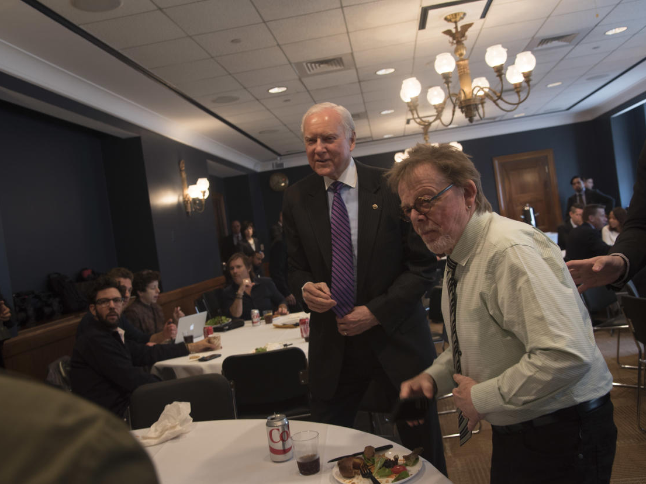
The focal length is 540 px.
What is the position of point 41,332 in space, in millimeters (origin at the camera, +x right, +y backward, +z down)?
(-2440, -4638, 785)

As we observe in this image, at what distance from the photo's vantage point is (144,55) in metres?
5.02

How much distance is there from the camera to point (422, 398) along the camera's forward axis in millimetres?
1484

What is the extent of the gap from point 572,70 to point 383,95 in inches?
117

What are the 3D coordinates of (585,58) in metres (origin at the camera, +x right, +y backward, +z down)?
(3.69, -7.65, -2.59)

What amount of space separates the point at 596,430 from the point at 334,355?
891 mm

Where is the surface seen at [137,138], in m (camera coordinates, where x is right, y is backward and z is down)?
(-2.38, -6.88, -1.33)

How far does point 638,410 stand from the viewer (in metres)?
3.41

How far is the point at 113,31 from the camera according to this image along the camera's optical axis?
439cm

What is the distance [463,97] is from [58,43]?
3531 mm

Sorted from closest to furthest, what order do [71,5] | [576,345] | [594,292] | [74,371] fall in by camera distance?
[576,345] < [74,371] < [71,5] < [594,292]

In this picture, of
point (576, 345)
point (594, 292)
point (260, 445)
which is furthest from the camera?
point (594, 292)

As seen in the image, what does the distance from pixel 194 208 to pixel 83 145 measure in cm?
207

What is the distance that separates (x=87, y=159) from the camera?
6.72 m

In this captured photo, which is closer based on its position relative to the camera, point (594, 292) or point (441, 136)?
point (594, 292)

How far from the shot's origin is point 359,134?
37.2ft

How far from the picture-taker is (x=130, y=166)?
6.93 metres

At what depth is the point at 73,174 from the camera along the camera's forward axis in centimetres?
640

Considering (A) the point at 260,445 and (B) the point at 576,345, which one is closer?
(B) the point at 576,345

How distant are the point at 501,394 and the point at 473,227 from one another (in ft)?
1.38

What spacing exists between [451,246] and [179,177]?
706cm

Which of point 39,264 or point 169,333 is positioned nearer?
point 169,333

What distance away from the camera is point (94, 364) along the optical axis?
2.99 m
